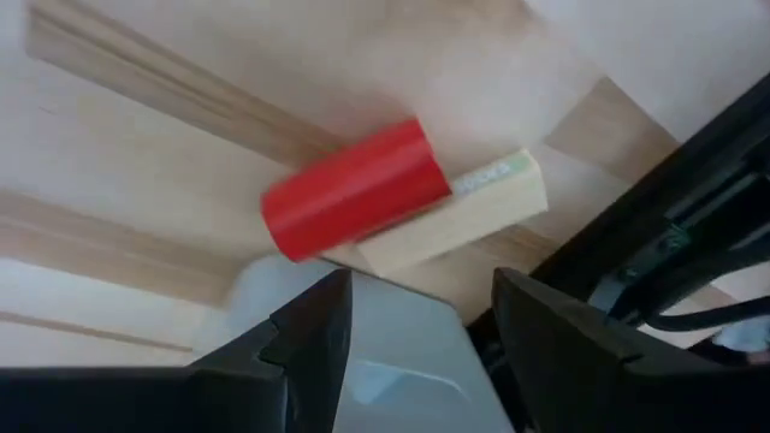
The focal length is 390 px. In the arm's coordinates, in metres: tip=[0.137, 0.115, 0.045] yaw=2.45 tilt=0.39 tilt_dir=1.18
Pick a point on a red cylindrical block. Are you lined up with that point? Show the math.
Red cylindrical block: pixel (349, 190)
Where the gripper would land: (412, 210)
Offset right in the image ≈ -0.020 m
Offset up in the image ≈ 0.009 m
Image right, in the arm's axes = (cos(yaw), sin(yaw)) = (cos(2.45), sin(2.45)) = (-0.770, 0.638)
Image up, in the arm's axes = (-sin(yaw), cos(yaw)) = (-0.638, -0.770)
Move = offset right * image right + offset up * image up = -0.020 * (-0.770, 0.638) + 0.009 * (-0.638, -0.770) = (0.010, -0.020) m
Target = tip + move = (0.137, 0.115) + (0.010, -0.020) = (0.147, 0.095) m
Distance to move = sqrt(0.010^2 + (-0.020)^2) = 0.022 m
Lined up (within 0.02 m)? 0.022 >= 0.02, so no
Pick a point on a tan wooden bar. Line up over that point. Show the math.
Tan wooden bar: pixel (463, 215)
Where the gripper would land: (412, 210)
Offset right in the image ≈ 0.024 m
Offset up in the image ≈ -0.018 m
Image right, in the arm's axes = (cos(yaw), sin(yaw)) = (cos(2.45), sin(2.45)) = (-0.770, 0.638)
Image up, in the arm's axes = (-sin(yaw), cos(yaw)) = (-0.638, -0.770)
Move = offset right * image right + offset up * image up = 0.024 * (-0.770, 0.638) + (-0.018) * (-0.638, -0.770) = (-0.007, 0.029) m
Target = tip + move = (0.137, 0.115) + (-0.007, 0.029) = (0.130, 0.144) m
Distance to move = sqrt((-0.007)^2 + 0.029^2) = 0.030 m
Already lined up (within 0.02 m)? 0.030 >= 0.02, so no
